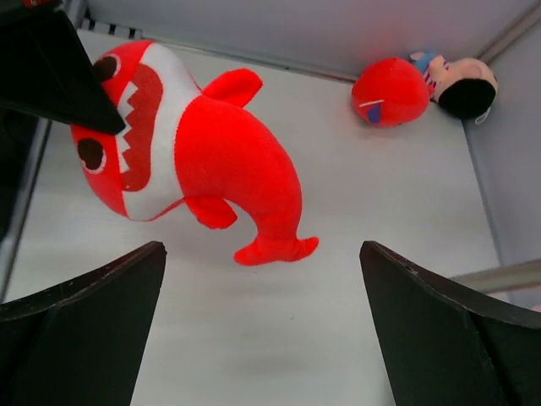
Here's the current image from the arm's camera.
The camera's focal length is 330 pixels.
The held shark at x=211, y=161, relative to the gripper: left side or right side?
Left
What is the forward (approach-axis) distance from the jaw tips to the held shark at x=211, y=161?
9.1 cm
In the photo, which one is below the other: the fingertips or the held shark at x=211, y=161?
The fingertips
